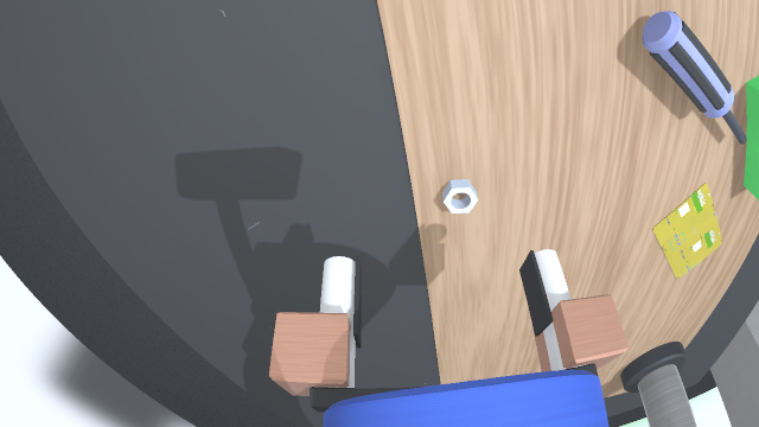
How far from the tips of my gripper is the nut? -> 2.7 inches away.
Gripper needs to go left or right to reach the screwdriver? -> The answer is right.
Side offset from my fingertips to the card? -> 8.1 inches to the right or so.
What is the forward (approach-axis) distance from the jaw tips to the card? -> Estimated 1.6 inches.
